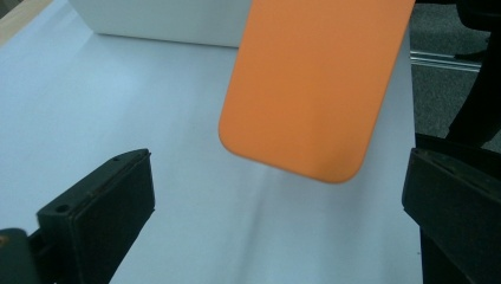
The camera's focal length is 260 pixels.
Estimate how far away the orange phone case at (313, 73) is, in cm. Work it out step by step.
Physical size ≈ 7.3 cm
Opposite edges: (238, 51), (383, 95)
Size in the image = √((383 - 238)² + (95 - 51)²) = 152 px
Distance = focal length · physical size / size in the image = 260 · 7.3 / 152 = 12.5 cm
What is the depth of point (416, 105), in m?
0.98
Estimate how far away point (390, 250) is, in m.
0.18
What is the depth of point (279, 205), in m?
0.20
